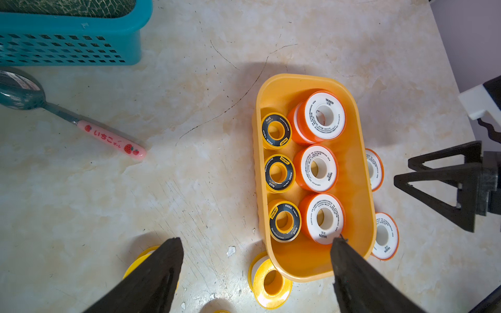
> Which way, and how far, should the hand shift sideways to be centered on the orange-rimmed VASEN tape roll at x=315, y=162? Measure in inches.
4.2 to the right
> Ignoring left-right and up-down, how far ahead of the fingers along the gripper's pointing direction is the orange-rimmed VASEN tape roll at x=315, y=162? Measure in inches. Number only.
7.3
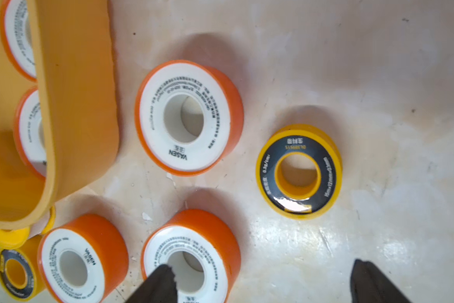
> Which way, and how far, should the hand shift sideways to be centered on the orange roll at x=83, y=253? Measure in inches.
5.9 to the left
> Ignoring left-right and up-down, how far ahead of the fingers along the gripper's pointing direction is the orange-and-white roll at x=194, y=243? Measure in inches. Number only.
2.8
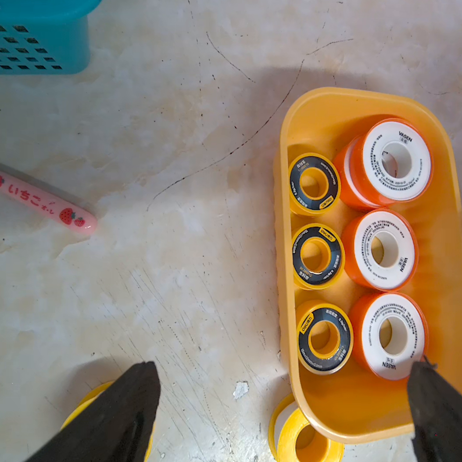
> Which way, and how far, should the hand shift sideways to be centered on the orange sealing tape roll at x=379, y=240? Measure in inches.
4.1 to the right
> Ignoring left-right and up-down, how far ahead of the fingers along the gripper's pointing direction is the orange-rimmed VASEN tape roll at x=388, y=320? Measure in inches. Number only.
5.6
